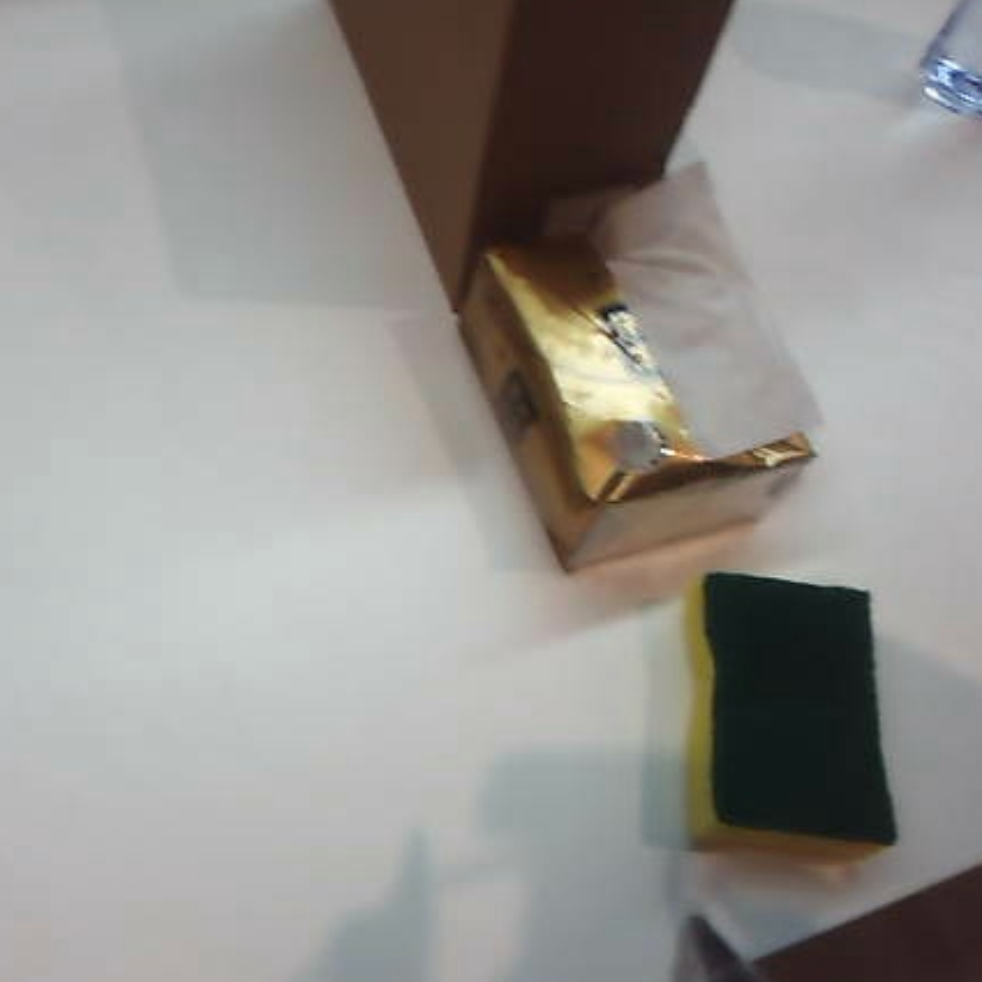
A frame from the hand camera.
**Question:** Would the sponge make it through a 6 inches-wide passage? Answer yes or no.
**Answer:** yes

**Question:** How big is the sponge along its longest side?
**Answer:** 4.1 inches

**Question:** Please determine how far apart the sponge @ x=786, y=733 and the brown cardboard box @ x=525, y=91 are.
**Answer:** 10.3 inches

